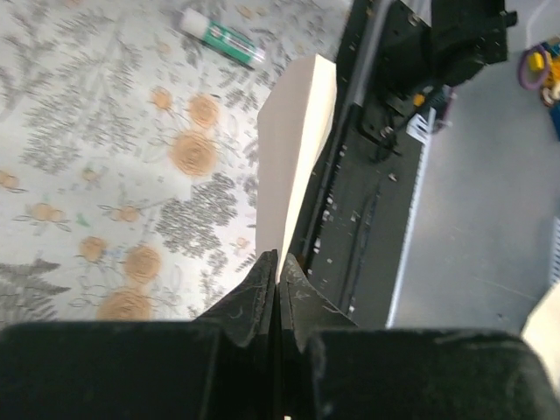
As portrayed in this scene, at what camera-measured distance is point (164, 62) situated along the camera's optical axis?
0.336 meters

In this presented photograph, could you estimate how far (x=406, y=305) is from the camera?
0.447 m

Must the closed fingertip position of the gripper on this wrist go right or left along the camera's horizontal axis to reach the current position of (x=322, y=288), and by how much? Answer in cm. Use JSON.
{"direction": "right", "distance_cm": 4.5}

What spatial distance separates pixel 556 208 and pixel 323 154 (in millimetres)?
499

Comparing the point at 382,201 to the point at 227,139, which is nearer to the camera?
the point at 227,139

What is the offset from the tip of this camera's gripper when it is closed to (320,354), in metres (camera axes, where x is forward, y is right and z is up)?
(-0.116, 0.005, 0.008)

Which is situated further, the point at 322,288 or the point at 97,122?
the point at 322,288

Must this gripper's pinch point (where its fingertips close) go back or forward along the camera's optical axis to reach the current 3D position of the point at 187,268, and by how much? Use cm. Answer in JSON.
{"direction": "forward", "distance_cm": 17.8}

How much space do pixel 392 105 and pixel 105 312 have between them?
0.376m

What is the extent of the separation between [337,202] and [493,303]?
30.5 centimetres

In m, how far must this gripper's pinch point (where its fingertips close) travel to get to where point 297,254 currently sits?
0.248

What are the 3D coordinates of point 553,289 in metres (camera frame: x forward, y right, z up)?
(0.610, 0.452, -0.131)

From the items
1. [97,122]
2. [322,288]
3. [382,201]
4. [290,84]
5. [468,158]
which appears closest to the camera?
[290,84]

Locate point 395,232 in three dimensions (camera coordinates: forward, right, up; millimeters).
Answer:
(449, 139, -27)

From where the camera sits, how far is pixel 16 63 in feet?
0.919

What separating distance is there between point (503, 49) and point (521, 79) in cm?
35.5

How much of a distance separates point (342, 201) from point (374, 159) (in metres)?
0.071

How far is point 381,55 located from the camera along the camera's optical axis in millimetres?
458

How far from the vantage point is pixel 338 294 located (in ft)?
1.315

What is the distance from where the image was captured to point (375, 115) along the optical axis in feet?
1.457

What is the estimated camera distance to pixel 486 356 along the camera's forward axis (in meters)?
0.032

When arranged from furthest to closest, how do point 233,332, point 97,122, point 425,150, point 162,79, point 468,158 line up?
point 468,158 → point 425,150 → point 162,79 → point 97,122 → point 233,332

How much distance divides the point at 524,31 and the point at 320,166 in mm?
223

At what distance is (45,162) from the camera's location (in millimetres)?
282

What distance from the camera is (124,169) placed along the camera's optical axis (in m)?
0.310

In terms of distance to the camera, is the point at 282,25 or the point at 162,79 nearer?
the point at 162,79

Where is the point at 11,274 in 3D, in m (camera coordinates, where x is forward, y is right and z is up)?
(0.265, -0.190, -0.046)
